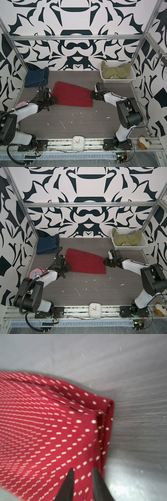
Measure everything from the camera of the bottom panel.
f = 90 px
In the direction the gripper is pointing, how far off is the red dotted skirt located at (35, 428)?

8.8 cm

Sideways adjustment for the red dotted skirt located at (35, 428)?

8.9 cm left

